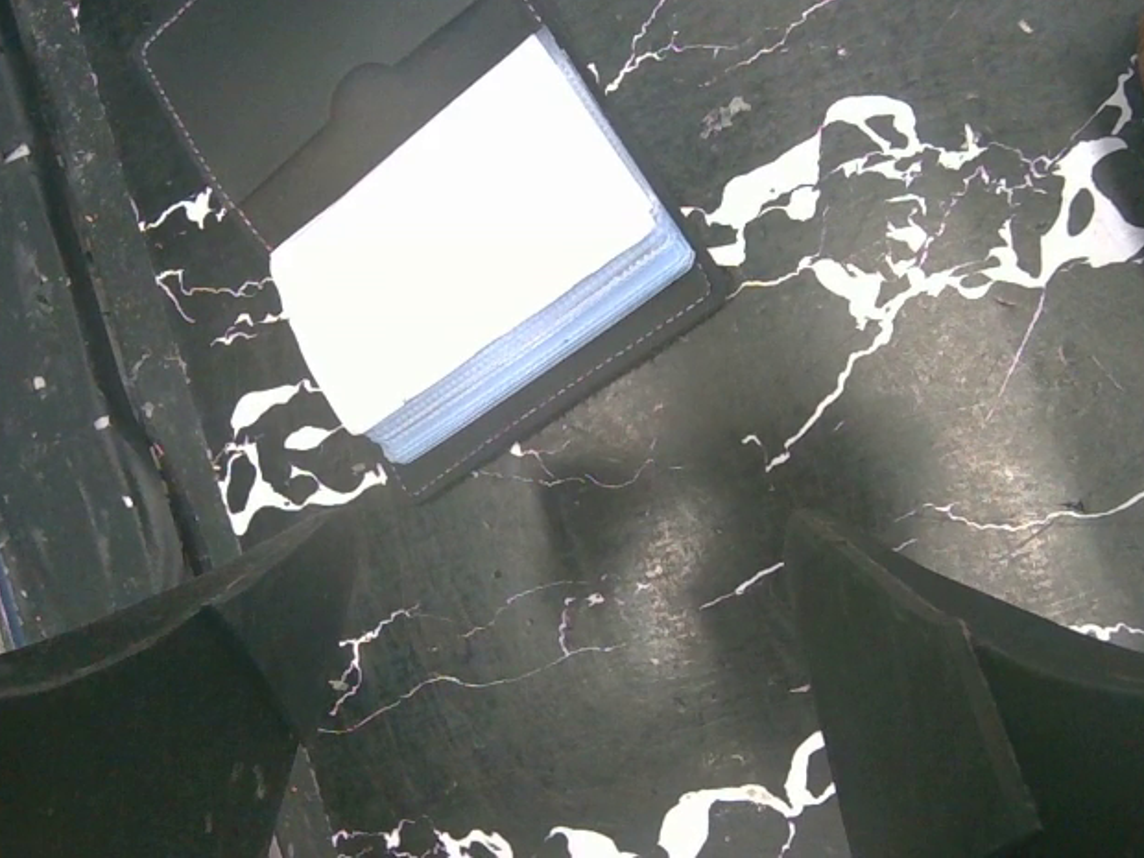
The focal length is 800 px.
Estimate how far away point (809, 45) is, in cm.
18.9
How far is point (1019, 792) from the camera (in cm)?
7.1
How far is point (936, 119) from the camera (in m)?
0.182
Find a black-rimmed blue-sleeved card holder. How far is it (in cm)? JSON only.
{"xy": [401, 137], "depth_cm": 21.9}
